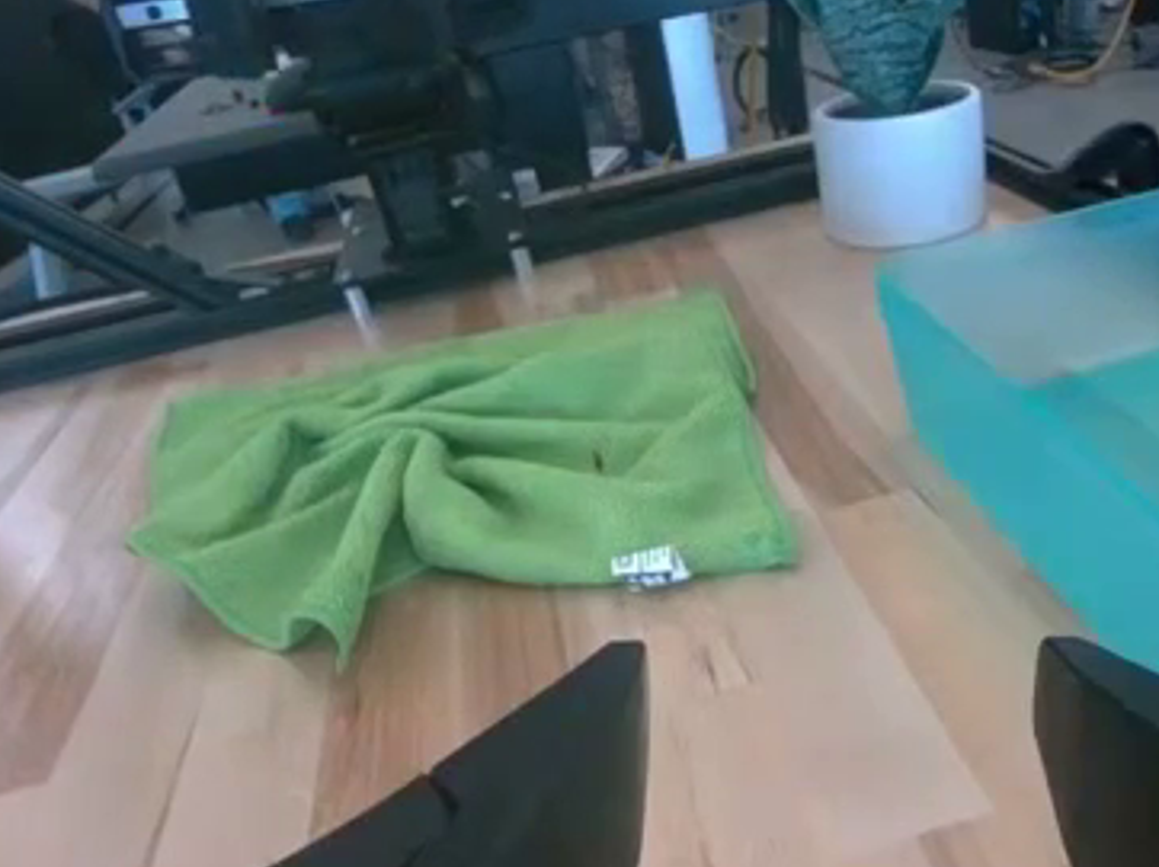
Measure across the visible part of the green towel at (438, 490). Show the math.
Actual size ≈ 24.3 cm
Edge pixels: (141, 556), (754, 422)
Size in pixels = sqrt((754 - 141)^2 + (556 - 422)^2) = 627 px
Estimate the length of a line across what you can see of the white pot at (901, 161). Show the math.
Actual size ≈ 9.4 cm
Edge pixels: (821, 176), (983, 156)
Size in pixels = sqrt((983 - 821)^2 + (176 - 156)^2) = 163 px
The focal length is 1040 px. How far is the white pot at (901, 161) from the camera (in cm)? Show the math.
Depth = focal length * actual size / size in pixels = 1040 * 9.4 / 163 = 60.0 cm
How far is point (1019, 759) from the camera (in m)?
0.270
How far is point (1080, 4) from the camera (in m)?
4.714
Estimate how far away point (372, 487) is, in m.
0.397
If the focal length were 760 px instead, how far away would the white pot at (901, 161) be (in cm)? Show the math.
Depth = focal length * actual size / size in pixels = 760 * 9.4 / 163 = 43.8 cm
